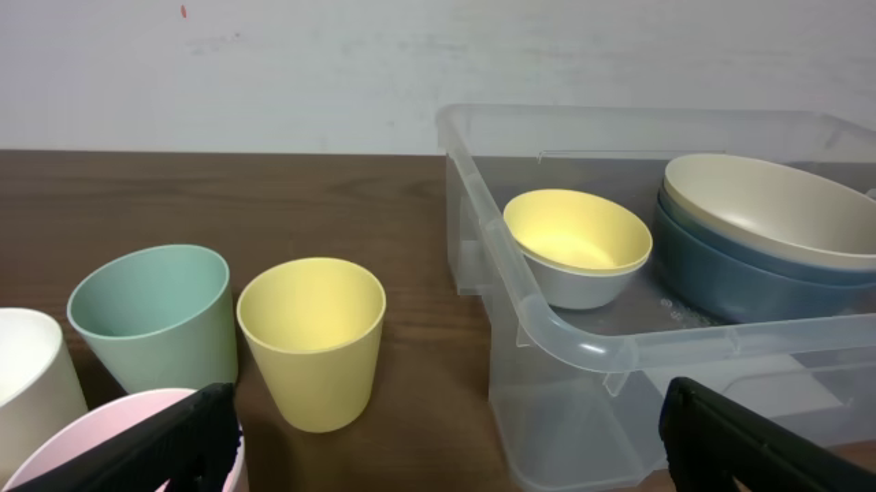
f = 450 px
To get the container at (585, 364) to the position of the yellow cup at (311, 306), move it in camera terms 13.0 centimeters left, 0.3 centimeters up and 12.2 centimeters forward.
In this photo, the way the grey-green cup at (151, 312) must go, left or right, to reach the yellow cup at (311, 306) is right.
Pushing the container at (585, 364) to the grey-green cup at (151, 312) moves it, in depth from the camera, farther
